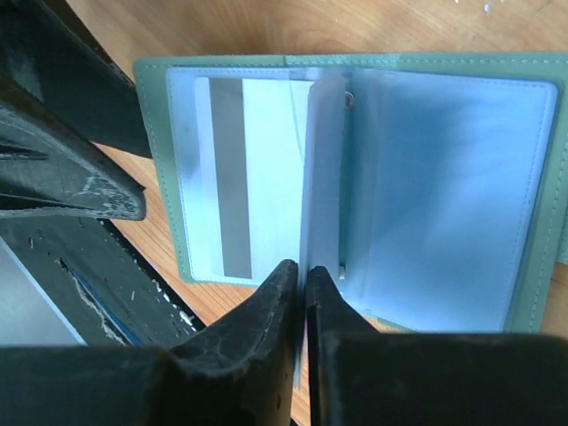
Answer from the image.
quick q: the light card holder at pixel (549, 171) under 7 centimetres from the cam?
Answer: No.
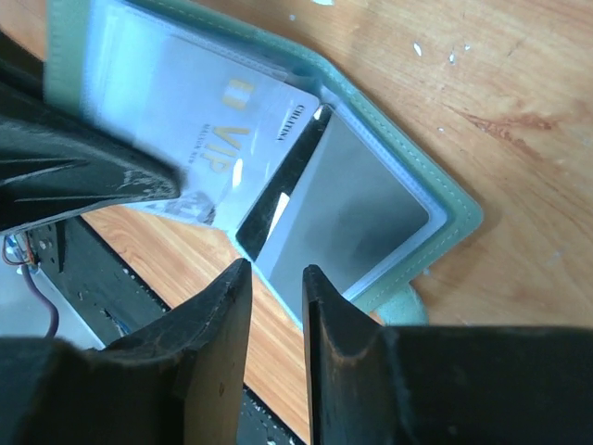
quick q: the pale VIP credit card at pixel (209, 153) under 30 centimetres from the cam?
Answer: Yes.
